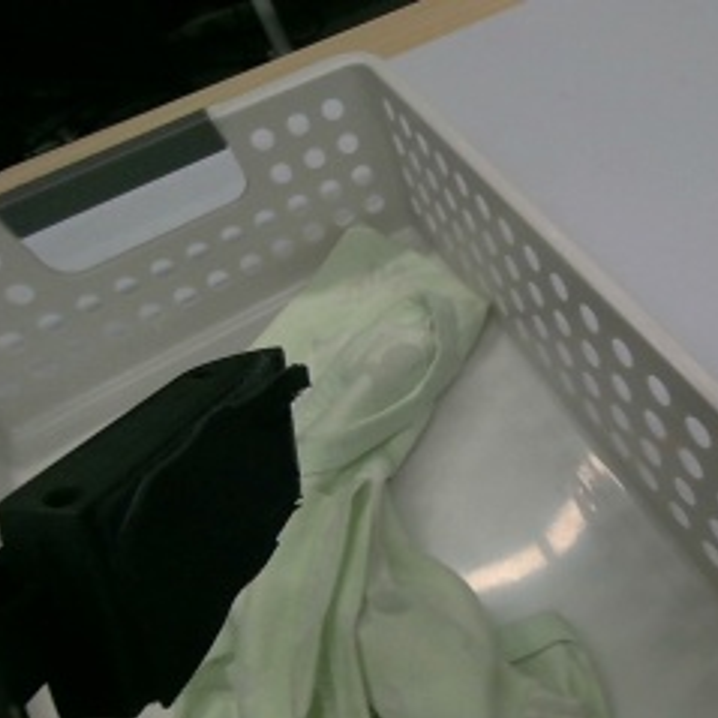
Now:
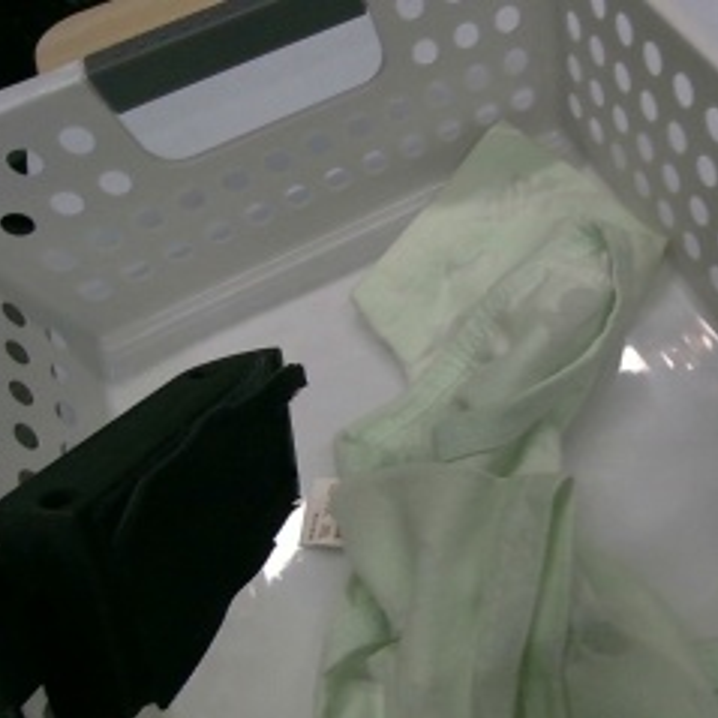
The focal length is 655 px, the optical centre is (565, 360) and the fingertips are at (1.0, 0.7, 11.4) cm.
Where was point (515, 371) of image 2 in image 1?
[343, 410]
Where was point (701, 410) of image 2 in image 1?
[520, 438]
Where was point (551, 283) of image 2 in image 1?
[379, 343]
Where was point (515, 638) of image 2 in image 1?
[319, 609]
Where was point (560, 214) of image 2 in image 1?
[407, 292]
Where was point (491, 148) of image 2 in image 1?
[349, 245]
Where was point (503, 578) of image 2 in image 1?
[316, 567]
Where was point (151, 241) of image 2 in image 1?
[54, 342]
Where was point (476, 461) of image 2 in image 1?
[307, 483]
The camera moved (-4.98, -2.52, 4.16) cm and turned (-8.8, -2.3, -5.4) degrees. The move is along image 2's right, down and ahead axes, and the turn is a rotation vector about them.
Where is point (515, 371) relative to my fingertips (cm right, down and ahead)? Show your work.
Same point in image 1: (343, 410)
Lens distortion: small
Without the rotation = (343, 410) rotated by (8.8, 2.3, 5.4) degrees = (372, 290)
Parallax in x = 372 − 515 = -143 px
Pixels from centre = 372 − 565 = -193 px
Depth = (focal length × move right − pixels from centre × move ahead) ÷ parallax = (655 × (-4.98) − (-193) × 4.16) ÷ (-143) = (-3261.9 − (-802.88)) ÷ (-143) = -2459.02 ÷ (-143) = 17.2 cm
Right of the camera = (x − centre x) × depth ÷ focal length = (515 − 565) × 17.2 ÷ 655 = -1.3 cm
Down from the camera = (y − centre y) × depth ÷ focal length = (371 − 360) × 17.2 ÷ 655 = 0.3 cm
From the fingertips = (right, down, depth) − fingertips = (-1.3, 0.3, 17.2) − (1.0, 0.7, 11.4) = (-2.3, -0.4, 5.8) cm
Would the fingertips close on that exact spot? no
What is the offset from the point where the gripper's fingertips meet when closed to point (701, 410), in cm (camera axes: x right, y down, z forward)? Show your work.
Same point in image 1: (520, 438)
Lens distortion: small
Without the rotation = (520, 438) rotated by (8.8, 2.3, 5.4) degrees = (544, 334)
Parallax in x = 544 − 701 = -157 px
Pixels from centre = 544 − 565 = -21 px
Depth = (focal length × move right − pixels from centre × move ahead) ÷ parallax = (655 × (-4.98) − (-21) × 4.16) ÷ (-157) = (-3261.9 − (-87.36)) ÷ (-157) = -3174.54 ÷ (-157) = 20.2 cm
Right of the camera = (x − centre x) × depth ÷ focal length = (701 − 565) × 20.2 ÷ 655 = 4.2 cm
Down from the camera = (y − centre y) × depth ÷ focal length = (410 − 360) × 20.2 ÷ 655 = 1.5 cm
From the fingertips = (right, down, depth) − fingertips = (4.2, 1.5, 20.2) − (1.0, 0.7, 11.4) = (3.2, 0.8, 8.8) cm
Would the fingertips close on that exact spot? no
